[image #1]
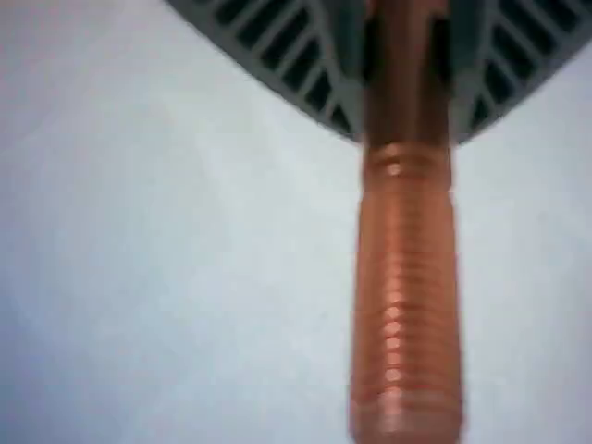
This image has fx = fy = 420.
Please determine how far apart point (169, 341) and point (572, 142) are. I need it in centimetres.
26.9 cm

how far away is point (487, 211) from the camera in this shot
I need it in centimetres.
24.4 cm

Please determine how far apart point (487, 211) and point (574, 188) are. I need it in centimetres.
5.0 cm

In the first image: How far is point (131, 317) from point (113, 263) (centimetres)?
3.8 cm

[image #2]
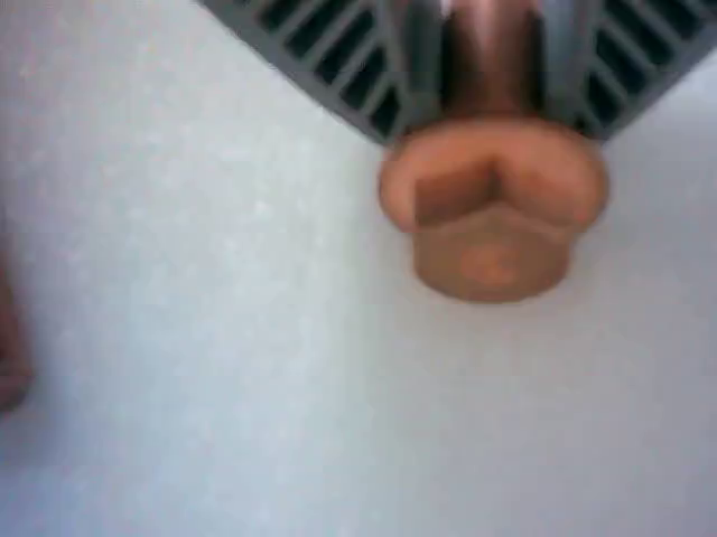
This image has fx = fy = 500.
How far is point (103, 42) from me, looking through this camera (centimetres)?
12.2 cm

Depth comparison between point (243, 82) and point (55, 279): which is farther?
Point (55, 279)

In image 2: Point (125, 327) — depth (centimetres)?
15.3 cm

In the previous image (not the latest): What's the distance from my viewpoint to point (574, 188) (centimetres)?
23.9 cm

